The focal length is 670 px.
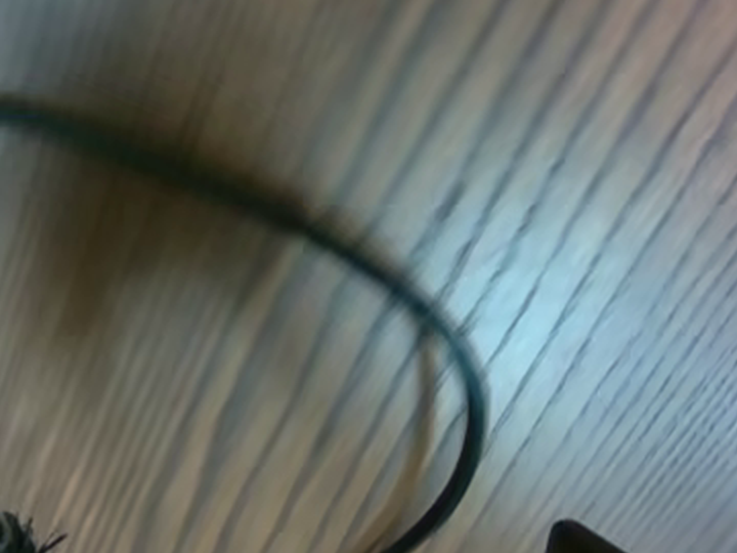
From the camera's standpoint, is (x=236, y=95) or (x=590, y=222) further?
(x=590, y=222)

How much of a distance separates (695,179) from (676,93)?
2.0 cm

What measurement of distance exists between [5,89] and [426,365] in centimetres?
10.5

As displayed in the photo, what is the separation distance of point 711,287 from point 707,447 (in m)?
0.049

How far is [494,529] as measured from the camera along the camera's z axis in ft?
0.595

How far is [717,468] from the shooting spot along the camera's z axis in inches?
7.51

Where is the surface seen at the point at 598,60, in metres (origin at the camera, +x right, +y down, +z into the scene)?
(0.045, -0.043, 0.139)

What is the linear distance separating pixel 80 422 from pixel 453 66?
109 millimetres

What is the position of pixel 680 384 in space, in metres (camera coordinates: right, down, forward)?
(0.079, 0.028, 0.176)

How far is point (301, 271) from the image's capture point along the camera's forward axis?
5.54 inches

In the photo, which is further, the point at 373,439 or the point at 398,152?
the point at 373,439

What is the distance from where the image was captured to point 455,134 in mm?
138

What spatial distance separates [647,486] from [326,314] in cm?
10.7

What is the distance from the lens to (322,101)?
0.423ft

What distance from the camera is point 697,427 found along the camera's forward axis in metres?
0.183

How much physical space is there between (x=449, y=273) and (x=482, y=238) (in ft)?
0.033

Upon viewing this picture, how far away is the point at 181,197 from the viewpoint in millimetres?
129

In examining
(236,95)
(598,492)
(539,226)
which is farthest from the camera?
(598,492)

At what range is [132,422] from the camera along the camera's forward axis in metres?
0.144

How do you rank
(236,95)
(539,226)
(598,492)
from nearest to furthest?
(236,95), (539,226), (598,492)

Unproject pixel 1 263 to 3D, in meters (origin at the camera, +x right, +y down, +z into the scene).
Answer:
(-0.073, -0.003, 0.125)

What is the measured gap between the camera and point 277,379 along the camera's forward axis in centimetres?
14.9
